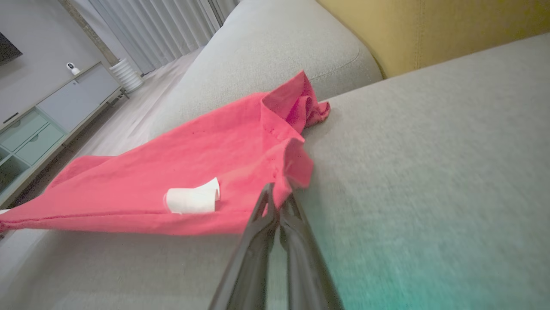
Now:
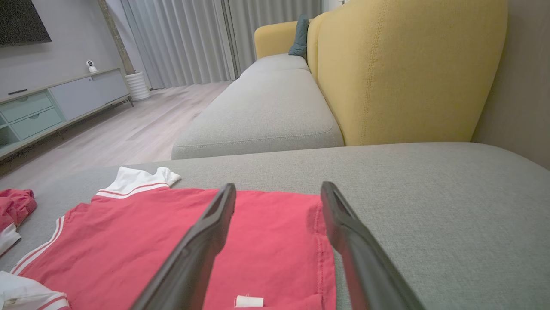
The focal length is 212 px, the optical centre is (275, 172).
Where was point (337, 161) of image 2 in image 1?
[403, 111]
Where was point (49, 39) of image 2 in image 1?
[19, 53]
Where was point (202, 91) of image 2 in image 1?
[192, 61]
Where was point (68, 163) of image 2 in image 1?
hidden
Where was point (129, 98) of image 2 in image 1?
[122, 91]
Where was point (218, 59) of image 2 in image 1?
[198, 18]
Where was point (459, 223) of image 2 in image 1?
out of view
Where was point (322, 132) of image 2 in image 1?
[345, 64]
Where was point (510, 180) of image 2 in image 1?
out of view
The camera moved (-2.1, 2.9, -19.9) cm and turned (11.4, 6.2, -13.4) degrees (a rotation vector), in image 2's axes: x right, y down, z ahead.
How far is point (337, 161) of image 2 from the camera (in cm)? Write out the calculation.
In image 1: (403, 111)
Lens distortion: small
Without the rotation = (403, 111) rotated by (-11.4, -6.2, 13.4) degrees = (376, 183)
Shift in x = 376 - 337 = 39 px
Pixels from centre = 376 - 275 = 101 px
Depth = (focal length · move right - pixels from centre · move ahead) / shift = (212 · (-2.1) - 101 · (-19.9)) / 39 = (-445.2 - (-2009.9)) / 39 = 1564.7 / 39 = 40.1 cm
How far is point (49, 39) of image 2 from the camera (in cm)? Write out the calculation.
In image 1: (19, 53)
Lens distortion: too large to triangulate
Depth by eye ≈ 204.1 cm
